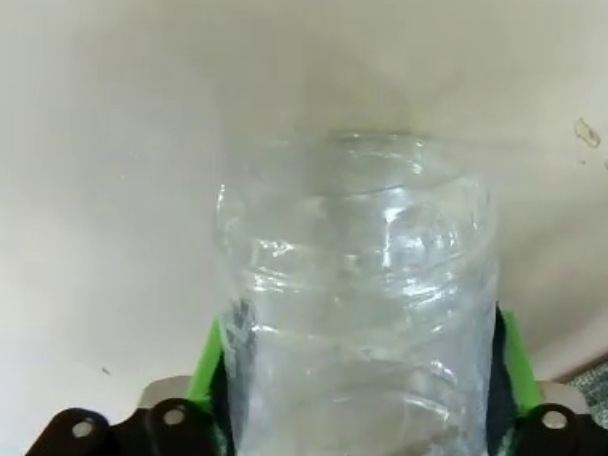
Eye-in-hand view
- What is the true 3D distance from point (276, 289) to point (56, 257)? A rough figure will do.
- They're about 0.08 m apart.
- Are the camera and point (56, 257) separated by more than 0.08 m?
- yes
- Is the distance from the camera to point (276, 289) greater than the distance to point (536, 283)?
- no
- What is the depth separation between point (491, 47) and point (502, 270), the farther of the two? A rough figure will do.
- That's about 0.04 m.
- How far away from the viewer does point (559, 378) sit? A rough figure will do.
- Approximately 0.19 m.
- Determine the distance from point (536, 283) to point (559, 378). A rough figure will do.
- Close to 0.05 m.
